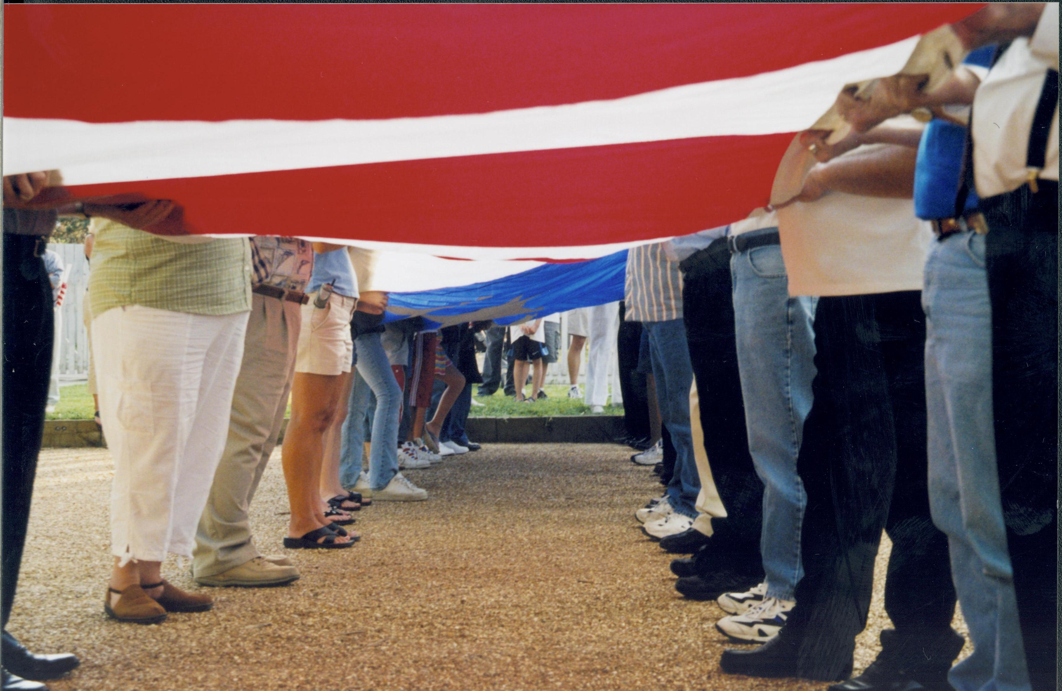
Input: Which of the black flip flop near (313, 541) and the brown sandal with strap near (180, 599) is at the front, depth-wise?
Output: The brown sandal with strap, by the look of it.
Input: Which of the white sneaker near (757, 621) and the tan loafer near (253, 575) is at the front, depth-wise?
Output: The white sneaker, by the look of it.
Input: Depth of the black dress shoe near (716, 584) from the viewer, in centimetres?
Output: 322.2 centimetres from the camera.
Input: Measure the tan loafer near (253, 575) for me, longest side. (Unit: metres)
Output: Around 0.288 metres long.
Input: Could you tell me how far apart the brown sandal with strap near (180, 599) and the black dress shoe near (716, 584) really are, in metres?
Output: Roughly 1.387 metres in a straight line.
